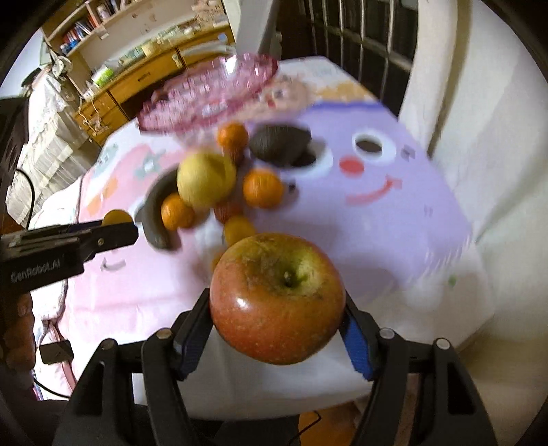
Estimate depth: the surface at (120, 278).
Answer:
About 23.8 centimetres.
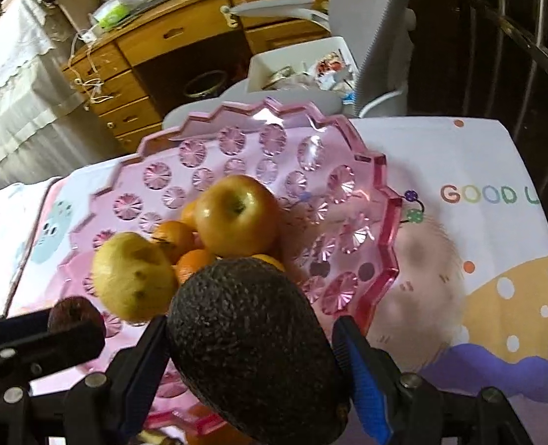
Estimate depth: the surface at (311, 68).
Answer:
About 69.1 centimetres.
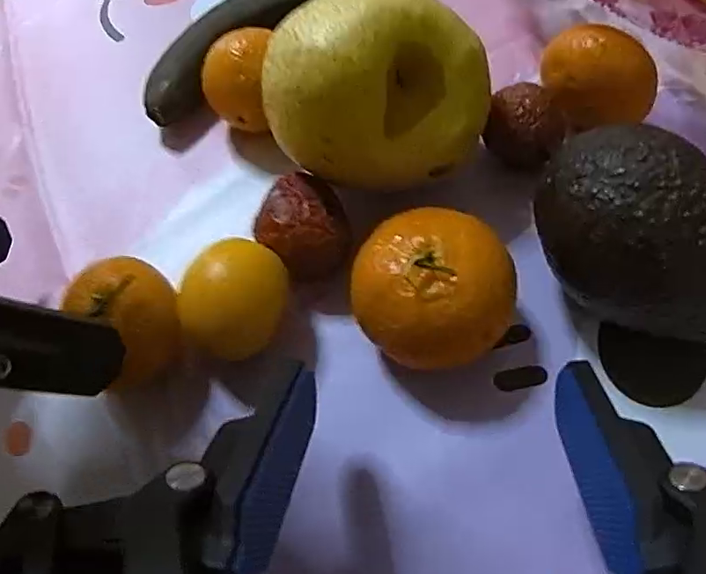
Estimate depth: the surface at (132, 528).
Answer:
About 7.0 centimetres.
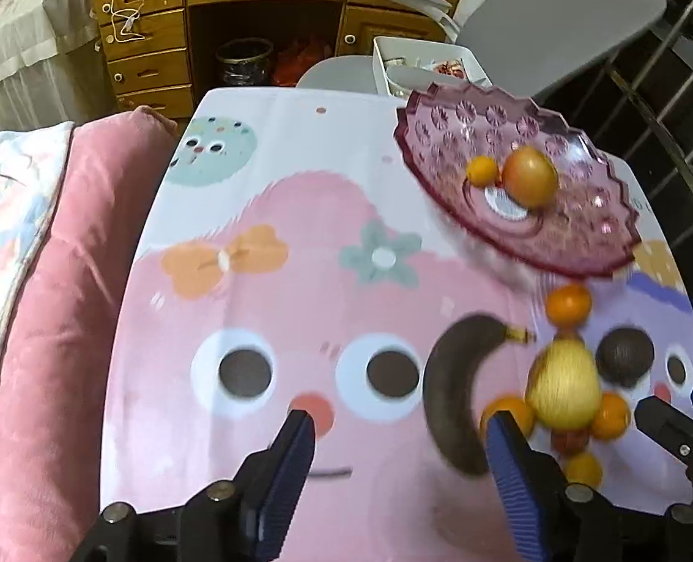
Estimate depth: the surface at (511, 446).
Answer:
About 8.8 centimetres.
